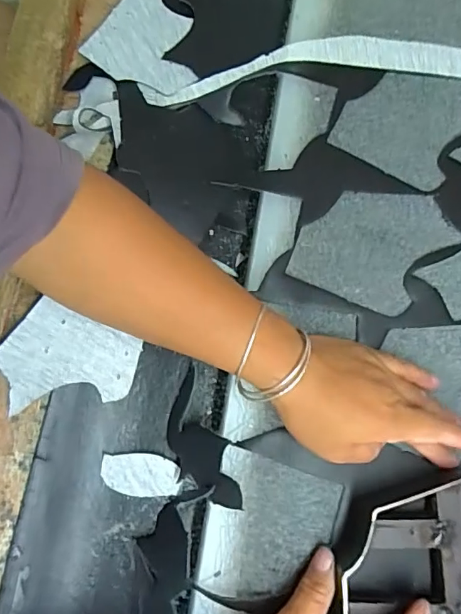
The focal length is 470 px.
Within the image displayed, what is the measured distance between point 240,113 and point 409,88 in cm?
15.3

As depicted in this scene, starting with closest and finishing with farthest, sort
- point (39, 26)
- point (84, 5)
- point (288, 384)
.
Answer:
point (288, 384)
point (39, 26)
point (84, 5)

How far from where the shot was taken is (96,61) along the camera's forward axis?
1.285 feet

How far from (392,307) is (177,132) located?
0.244 meters

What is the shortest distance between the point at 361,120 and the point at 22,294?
331mm

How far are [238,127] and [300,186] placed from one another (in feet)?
0.309

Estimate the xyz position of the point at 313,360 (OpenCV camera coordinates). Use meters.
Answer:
(0.056, 0.035, 0.339)

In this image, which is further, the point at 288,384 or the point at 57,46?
the point at 57,46

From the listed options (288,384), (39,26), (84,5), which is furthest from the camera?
(84,5)

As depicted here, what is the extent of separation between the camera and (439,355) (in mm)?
402

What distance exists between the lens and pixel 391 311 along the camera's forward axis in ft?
1.317

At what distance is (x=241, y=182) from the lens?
40.2 cm

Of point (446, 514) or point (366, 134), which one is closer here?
point (446, 514)

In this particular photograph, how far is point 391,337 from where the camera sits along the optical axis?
1.307 ft

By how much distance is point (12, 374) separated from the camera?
37.0 centimetres

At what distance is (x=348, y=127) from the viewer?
41.3cm

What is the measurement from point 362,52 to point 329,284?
0.707 ft

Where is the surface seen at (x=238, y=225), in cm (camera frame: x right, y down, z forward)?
(0.6, -7.6, 42.8)

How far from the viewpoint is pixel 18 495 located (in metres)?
0.382

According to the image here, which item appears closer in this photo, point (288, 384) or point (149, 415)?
point (288, 384)

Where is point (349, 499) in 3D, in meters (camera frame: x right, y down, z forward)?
(0.091, 0.146, 0.389)

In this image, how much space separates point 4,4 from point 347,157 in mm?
1336

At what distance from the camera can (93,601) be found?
15.42 inches
